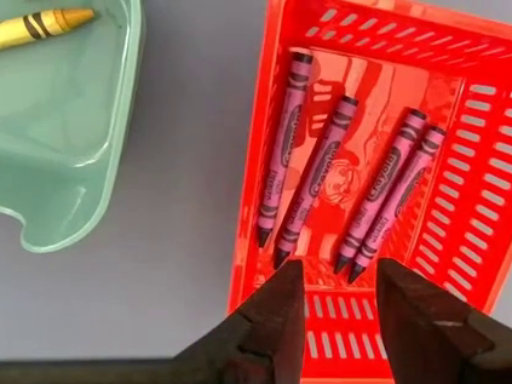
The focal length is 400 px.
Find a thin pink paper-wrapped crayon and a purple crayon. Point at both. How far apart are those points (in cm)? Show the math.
Thin pink paper-wrapped crayon: pixel (335, 131), depth ≈ 17.7 cm
Purple crayon: pixel (300, 59), depth ≈ 16.0 cm
Difference across the image ≈ 3.0 cm
Depth difference = 17.7 - 16.0 = 1.7 cm
Total distance = √(difference across the image² + depth difference²) = √(3.0² + 1.7²) = 3.4 cm
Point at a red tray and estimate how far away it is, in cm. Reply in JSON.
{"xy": [494, 76], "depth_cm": 16.5}
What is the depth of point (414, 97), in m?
0.184
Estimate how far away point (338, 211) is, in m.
0.201
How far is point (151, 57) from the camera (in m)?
0.161
